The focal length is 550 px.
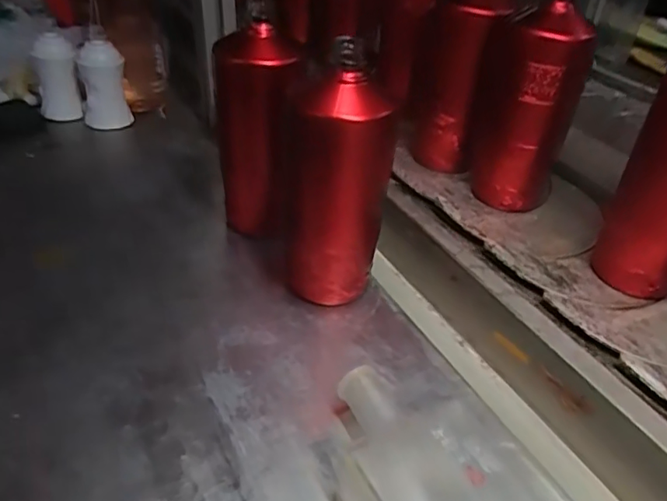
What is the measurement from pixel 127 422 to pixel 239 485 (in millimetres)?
93

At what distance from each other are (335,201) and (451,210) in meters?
0.187

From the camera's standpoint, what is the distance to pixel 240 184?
1.870 ft

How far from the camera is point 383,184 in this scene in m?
0.448

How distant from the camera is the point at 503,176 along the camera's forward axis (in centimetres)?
57.5

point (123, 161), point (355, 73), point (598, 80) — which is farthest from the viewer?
point (598, 80)

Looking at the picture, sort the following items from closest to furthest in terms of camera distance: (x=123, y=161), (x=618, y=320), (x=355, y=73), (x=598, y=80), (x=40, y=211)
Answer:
(x=355, y=73) → (x=618, y=320) → (x=40, y=211) → (x=123, y=161) → (x=598, y=80)

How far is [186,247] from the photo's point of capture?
539 mm

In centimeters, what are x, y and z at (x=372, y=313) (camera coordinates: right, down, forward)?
(3.5, 5.7, 48.9)

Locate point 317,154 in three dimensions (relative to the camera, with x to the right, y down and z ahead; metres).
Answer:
(-0.012, -0.075, 0.427)

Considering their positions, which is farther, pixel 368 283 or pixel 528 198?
pixel 528 198

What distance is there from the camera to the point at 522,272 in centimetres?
50.5

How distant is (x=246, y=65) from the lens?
0.480 meters

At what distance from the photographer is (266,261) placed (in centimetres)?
51.9

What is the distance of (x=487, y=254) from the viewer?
0.523 meters

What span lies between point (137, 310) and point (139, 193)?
0.209 meters

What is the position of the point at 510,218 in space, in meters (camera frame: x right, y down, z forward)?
(0.188, -0.034, 0.581)

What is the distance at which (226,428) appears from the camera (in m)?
0.385

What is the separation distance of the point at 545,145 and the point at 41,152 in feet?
1.940

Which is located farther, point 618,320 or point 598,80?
point 598,80

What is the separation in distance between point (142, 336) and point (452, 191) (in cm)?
36.6

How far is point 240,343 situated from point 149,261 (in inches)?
5.50

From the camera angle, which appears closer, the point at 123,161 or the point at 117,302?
the point at 117,302
